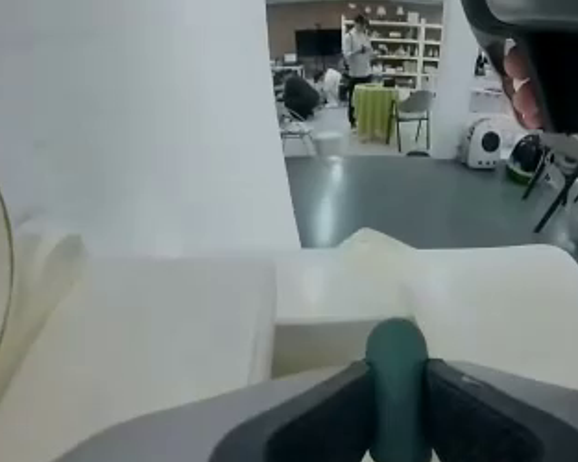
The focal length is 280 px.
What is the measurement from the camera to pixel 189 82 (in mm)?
318

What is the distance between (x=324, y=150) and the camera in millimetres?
2757

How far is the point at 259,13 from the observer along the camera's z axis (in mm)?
468

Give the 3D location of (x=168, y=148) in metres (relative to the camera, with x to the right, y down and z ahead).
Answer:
(-0.130, -0.085, 0.301)

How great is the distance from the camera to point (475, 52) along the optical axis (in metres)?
1.562

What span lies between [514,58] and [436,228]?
5.057ft

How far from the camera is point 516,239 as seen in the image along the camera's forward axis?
3.968ft

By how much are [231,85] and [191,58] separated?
0.356 feet

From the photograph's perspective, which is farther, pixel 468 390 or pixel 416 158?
pixel 416 158

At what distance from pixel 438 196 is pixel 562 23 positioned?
6.163ft

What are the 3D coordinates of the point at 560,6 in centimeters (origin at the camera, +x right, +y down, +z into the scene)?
(9.5, -9.2, 5.5)

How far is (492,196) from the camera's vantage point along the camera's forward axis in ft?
5.138

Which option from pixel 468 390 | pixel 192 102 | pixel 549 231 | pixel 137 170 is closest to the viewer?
pixel 468 390

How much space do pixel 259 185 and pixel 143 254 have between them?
306 millimetres

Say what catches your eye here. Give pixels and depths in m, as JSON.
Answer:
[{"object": "dark green stick", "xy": [397, 398], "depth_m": 0.087}]

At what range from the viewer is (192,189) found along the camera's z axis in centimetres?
34.8

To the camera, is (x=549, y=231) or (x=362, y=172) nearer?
(x=549, y=231)

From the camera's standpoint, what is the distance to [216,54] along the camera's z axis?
0.363 m
